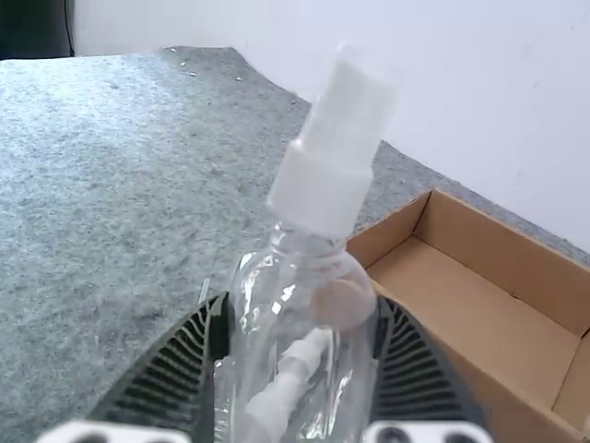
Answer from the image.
| the cardboard box at (478, 276) distance from viewpoint | 35.4 centimeters |
| the spot at pixel (473, 415) / the cardboard box at (478, 276) distance | 29.7 centimeters |
| the spot at pixel (46, 180)/the spot at pixel (145, 312) farther from lens | the spot at pixel (46, 180) |
